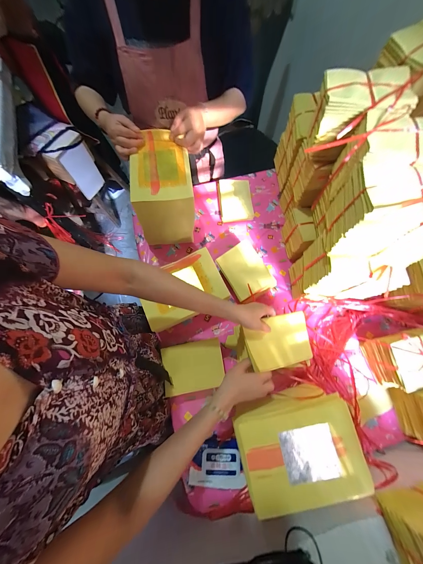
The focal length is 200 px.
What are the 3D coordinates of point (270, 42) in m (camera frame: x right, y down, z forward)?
(0.295, -1.199, 1.003)

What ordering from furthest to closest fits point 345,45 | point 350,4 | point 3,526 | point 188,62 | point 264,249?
point 345,45 → point 350,4 → point 264,249 → point 188,62 → point 3,526

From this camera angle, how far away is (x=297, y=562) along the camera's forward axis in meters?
0.36

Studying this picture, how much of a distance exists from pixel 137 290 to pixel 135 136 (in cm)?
45.4

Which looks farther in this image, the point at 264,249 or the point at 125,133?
the point at 264,249

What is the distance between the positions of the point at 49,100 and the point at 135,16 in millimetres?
642

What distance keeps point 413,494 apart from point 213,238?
0.78 metres

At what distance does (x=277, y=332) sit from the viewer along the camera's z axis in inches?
19.70

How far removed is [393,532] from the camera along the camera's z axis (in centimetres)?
38.4

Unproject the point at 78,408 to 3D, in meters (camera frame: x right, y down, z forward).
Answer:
(-0.140, 0.133, 0.210)

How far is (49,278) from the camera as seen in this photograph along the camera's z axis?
24.4 cm

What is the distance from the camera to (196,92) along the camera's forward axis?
0.59 metres

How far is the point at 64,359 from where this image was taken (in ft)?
0.68

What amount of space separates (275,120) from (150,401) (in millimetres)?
1827

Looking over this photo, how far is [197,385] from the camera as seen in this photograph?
52.4 cm

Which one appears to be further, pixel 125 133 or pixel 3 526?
pixel 125 133

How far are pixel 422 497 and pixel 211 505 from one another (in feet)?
1.46

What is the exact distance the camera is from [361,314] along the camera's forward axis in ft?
2.08

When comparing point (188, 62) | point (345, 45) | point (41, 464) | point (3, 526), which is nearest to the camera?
point (3, 526)

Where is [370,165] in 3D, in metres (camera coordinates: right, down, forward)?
(0.272, -0.199, 0.343)

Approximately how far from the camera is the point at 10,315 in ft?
0.59

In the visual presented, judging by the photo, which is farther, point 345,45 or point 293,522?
point 345,45

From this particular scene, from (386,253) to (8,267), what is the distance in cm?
57.5
